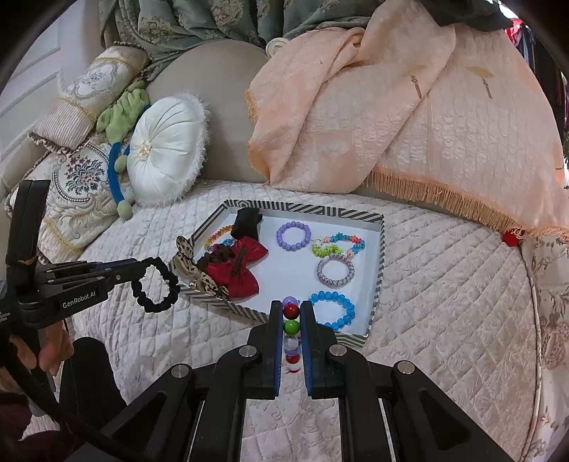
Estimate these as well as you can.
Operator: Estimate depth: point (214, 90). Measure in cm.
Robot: 50.0 centimeters.
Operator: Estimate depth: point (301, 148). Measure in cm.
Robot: 47.0 centimeters.
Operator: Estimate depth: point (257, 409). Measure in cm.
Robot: 19.5 centimeters.
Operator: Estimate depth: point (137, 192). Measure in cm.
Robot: 59.7 centimeters.
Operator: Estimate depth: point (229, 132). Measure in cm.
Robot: 56.5 centimeters.
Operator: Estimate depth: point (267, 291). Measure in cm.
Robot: 31.5 centimeters.
